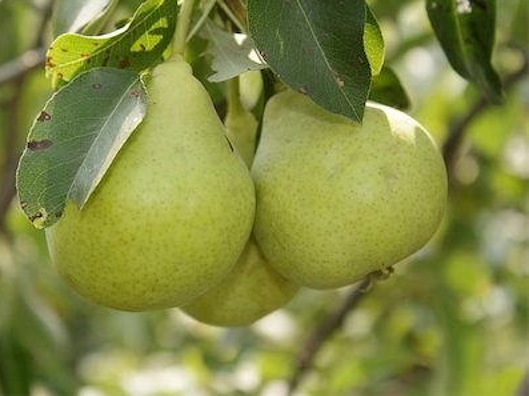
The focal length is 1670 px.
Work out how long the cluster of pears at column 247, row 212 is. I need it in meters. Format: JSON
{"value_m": 0.147}
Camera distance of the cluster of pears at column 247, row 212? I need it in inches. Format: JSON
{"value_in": 23.8}
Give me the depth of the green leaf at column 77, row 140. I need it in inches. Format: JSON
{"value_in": 23.5}
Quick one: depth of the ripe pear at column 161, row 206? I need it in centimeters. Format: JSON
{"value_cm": 58.3}
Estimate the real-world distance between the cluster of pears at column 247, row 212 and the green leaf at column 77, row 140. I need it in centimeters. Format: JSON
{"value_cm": 6.6}
